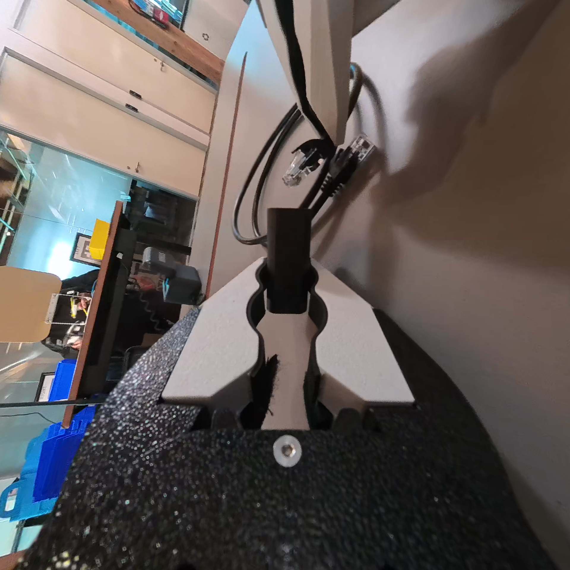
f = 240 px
(1) Let me know the depth of the surface at (254, 292). Write numbers in words.
Solution: Four inches
(2) Let me know the depth of the surface at (544, 67). Write numbers in words.
Solution: Three inches
(3) Let me know the depth of the small black switch at (286, 262). Write numbers in words.
Solution: Four inches
(4) Let me know the depth of the surface at (446, 77). Write numbers in words.
Solution: Five inches
(5) Let me know the depth of the surface at (322, 108). Write numbers in words.
Solution: Five inches
